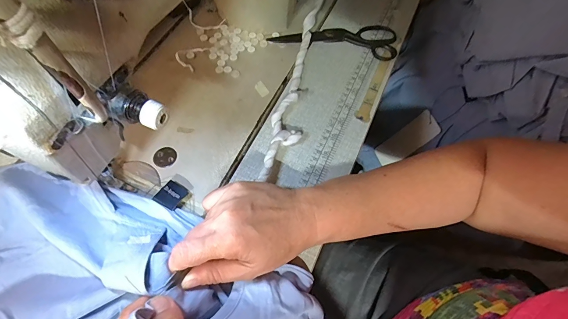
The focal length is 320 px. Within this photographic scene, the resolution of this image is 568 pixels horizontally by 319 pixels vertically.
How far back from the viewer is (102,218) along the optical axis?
296 mm

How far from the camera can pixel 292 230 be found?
10.55 inches

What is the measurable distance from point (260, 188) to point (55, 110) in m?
0.157

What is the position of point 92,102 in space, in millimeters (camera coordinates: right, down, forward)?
(-104, -31, 176)

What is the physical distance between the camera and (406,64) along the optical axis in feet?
1.821

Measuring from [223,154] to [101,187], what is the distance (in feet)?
0.402

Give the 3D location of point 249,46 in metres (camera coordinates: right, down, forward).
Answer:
(-0.046, -0.150, 0.428)

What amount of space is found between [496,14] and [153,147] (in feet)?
1.680

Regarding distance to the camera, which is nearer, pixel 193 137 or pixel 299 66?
pixel 193 137

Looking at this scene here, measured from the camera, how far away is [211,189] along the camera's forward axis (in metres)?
0.334

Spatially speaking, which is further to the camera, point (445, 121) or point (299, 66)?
point (445, 121)

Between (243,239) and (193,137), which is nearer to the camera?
(243,239)

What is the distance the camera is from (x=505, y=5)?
0.456m

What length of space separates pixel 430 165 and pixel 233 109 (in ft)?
0.734

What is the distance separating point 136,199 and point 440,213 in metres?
0.295

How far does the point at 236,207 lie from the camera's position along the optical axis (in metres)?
0.256

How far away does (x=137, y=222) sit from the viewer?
298mm

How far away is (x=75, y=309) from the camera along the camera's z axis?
24.5 cm

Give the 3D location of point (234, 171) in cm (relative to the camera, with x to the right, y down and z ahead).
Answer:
(-5.3, 1.3, 34.7)

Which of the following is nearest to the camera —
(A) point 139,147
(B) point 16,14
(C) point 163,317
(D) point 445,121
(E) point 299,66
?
(B) point 16,14

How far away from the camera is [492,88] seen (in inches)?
18.17

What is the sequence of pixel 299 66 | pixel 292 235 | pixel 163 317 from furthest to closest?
pixel 299 66, pixel 292 235, pixel 163 317

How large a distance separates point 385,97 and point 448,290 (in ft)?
1.090
